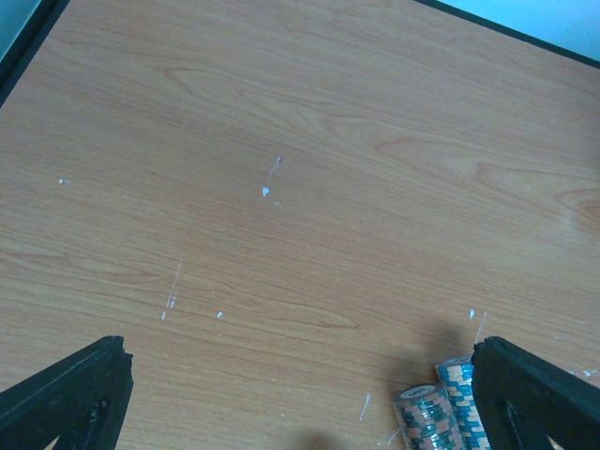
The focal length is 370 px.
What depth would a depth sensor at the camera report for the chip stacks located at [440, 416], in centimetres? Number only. 24.4
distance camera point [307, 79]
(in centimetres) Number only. 35.8
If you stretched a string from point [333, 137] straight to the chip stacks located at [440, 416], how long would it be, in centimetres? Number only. 24.2
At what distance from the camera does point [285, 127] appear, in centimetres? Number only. 33.7
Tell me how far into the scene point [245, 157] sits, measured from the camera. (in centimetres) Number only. 32.0
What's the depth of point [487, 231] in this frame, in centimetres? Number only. 34.3
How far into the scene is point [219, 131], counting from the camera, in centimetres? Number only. 32.3
